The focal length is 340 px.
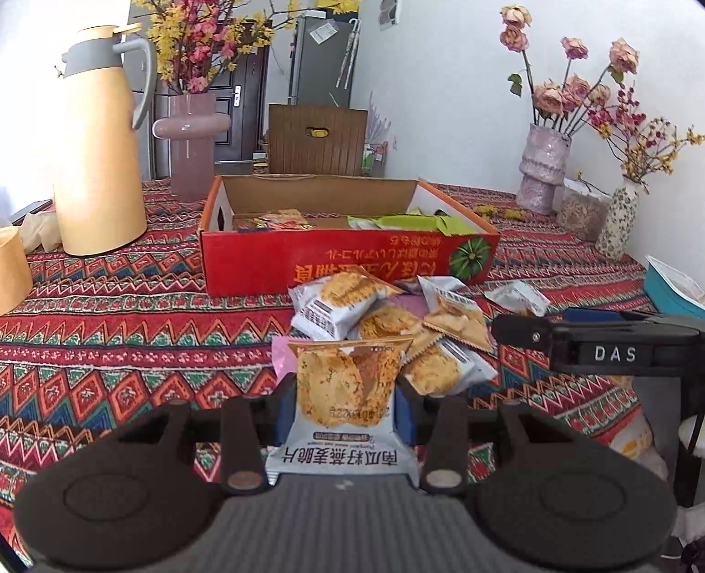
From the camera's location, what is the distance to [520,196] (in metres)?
0.854

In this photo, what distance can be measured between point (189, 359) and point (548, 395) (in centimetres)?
30.2

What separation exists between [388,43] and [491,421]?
8.600 feet

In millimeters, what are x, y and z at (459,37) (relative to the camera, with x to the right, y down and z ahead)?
(513, -1191, 1244)

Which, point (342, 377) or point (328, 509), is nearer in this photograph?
point (328, 509)

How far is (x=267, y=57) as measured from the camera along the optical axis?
3882 mm

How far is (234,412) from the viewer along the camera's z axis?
86 mm

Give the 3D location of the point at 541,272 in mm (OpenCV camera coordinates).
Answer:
(296, -23, 473)

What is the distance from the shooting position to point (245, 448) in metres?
0.069

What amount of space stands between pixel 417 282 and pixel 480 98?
4.194ft

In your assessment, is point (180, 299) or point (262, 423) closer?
point (262, 423)

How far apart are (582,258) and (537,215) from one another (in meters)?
0.261

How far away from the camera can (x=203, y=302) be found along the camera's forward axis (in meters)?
0.308

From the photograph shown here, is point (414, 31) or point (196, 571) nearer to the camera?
point (196, 571)

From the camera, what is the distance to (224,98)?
4.020 metres

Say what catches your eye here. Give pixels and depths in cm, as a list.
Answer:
- cracker packet [344, 395]: 12.5 cm
- desk [123, 322]: 26.3 cm
- red box [350, 259]: 33.5 cm

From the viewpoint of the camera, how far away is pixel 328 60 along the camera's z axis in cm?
267.5

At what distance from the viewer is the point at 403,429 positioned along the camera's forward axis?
0.342ft
